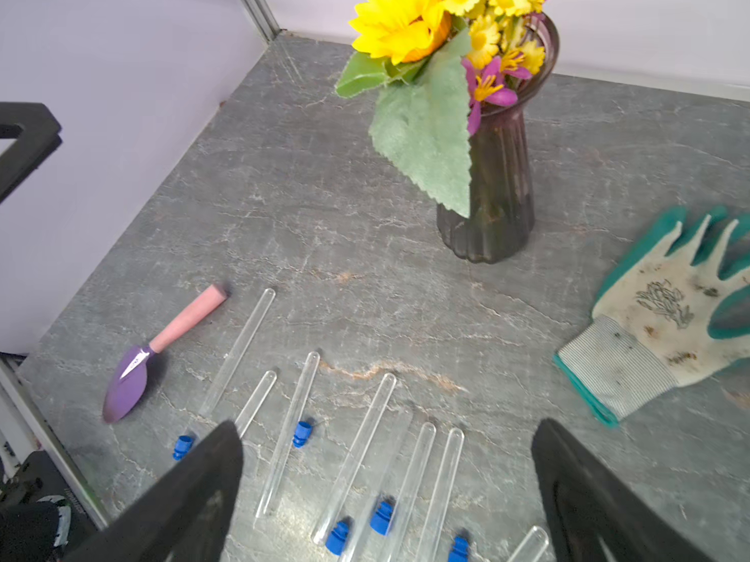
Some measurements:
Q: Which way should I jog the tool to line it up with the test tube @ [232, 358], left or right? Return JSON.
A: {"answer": "left"}
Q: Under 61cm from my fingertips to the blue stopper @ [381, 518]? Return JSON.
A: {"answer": true}
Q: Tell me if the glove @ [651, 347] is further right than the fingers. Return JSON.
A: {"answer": true}
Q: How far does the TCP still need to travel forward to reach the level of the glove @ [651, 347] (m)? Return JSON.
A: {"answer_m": 0.169}
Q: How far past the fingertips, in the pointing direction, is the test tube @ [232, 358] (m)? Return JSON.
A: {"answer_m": 0.256}
